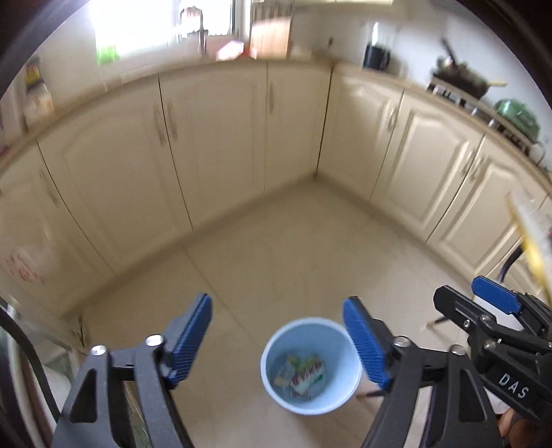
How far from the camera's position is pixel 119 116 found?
43.7cm

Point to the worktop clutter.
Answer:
(238, 48)

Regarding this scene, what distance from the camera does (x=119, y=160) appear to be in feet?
1.688

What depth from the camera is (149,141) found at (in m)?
0.549

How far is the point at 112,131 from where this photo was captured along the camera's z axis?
0.448 meters

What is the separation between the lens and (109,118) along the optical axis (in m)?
0.417

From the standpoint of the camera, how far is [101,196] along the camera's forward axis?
52.6cm

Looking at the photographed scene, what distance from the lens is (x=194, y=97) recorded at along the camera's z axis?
55.6 cm
